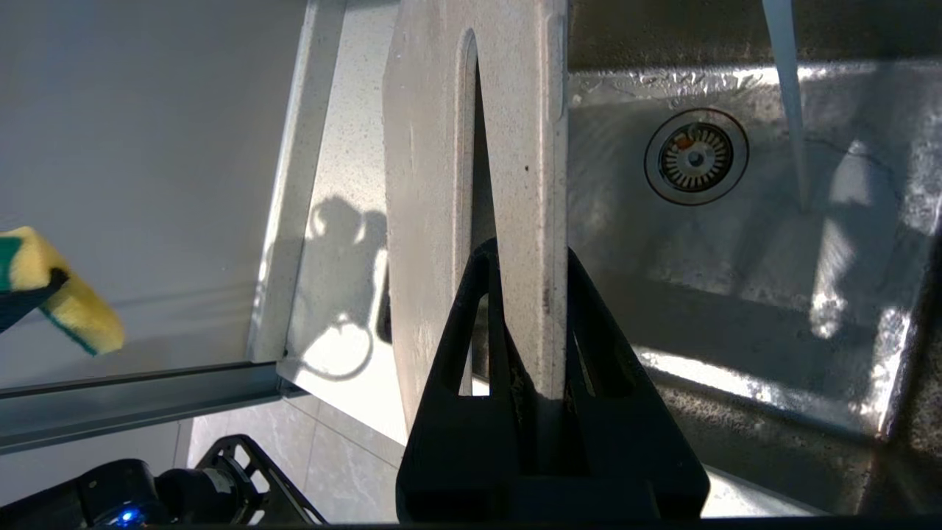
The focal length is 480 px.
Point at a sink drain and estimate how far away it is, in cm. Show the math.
Position in the image: (698, 148)
Edges: (679, 114), (713, 199)
Span in pixels = sqrt((713 - 679)**2 + (199 - 114)**2) = 92 px
True span ~ 11.4 cm
Distance = focal length * true span / span in pixels = 480 * 11.4 / 92 = 59.5 cm
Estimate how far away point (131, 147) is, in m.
0.492
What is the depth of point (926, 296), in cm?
44.2
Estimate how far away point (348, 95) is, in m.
0.604
